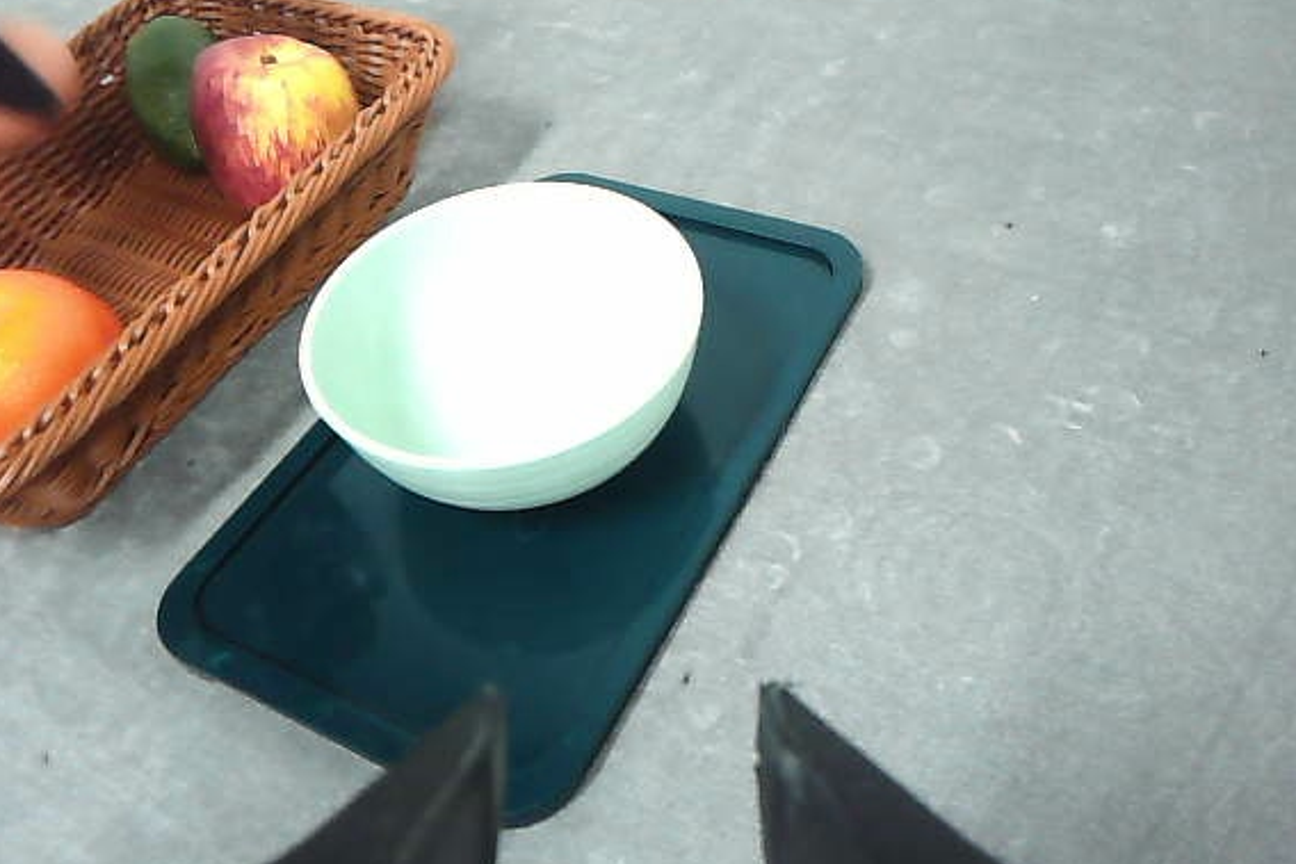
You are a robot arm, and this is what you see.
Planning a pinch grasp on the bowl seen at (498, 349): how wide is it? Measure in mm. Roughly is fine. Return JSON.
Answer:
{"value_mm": 127}
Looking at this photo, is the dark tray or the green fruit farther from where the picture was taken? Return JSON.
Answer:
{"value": "green fruit"}
